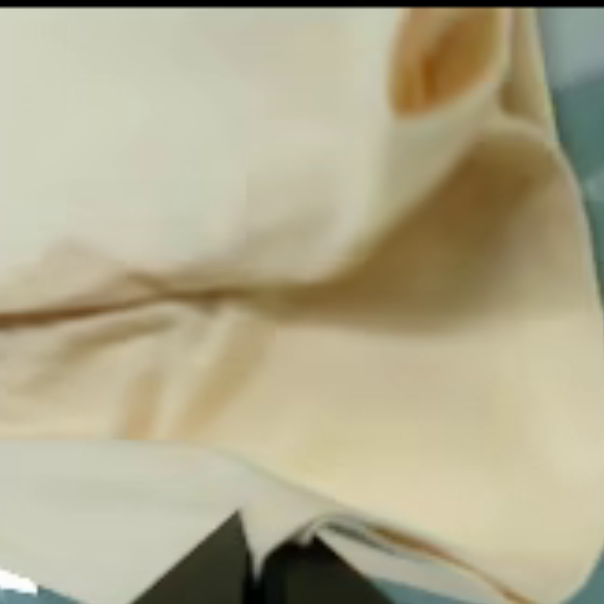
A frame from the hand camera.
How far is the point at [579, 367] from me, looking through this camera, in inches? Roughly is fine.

8 inches

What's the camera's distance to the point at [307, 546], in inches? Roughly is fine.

7 inches

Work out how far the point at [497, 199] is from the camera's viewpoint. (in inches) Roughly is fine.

8 inches

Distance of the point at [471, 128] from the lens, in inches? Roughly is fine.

8 inches

